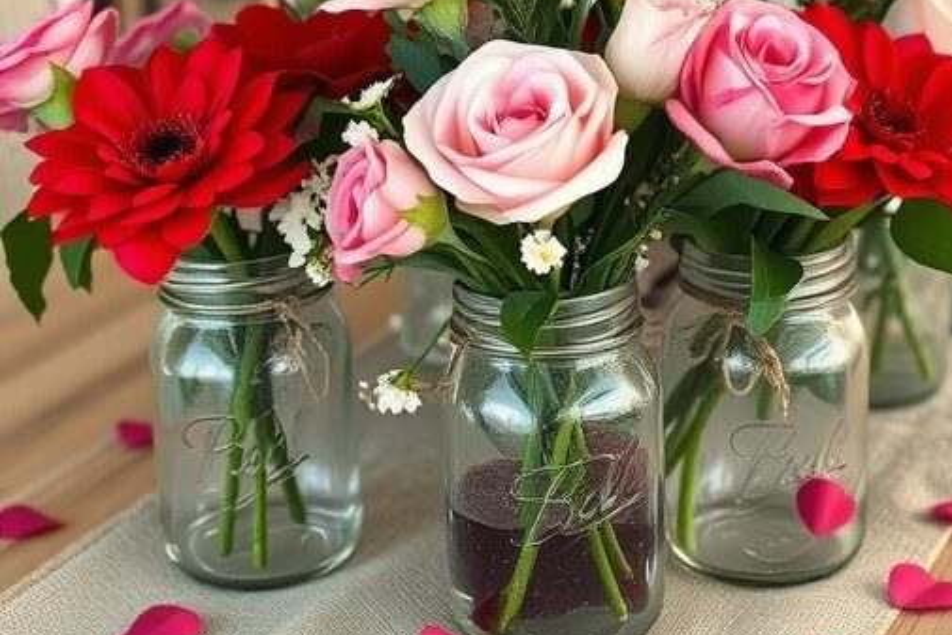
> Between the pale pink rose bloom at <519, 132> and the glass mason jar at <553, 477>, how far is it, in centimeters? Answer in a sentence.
Between the glass mason jar at <553, 477> and the pale pink rose bloom at <519, 132>, the distance is 16.0 centimeters.
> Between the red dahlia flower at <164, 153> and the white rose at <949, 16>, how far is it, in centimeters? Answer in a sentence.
Between the white rose at <949, 16> and the red dahlia flower at <164, 153>, the distance is 33.3 centimeters.
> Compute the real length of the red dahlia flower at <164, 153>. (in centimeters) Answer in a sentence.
Physically, the red dahlia flower at <164, 153> is about 10.9 centimeters in length.
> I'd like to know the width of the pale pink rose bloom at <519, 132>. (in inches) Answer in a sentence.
The pale pink rose bloom at <519, 132> measures 3.0 inches across.
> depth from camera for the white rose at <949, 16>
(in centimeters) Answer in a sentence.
The estimated depth of the white rose at <949, 16> from the camera is 138.4 centimeters.
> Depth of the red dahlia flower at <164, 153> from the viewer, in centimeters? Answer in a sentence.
The camera is separated from the red dahlia flower at <164, 153> by 127.4 centimeters.
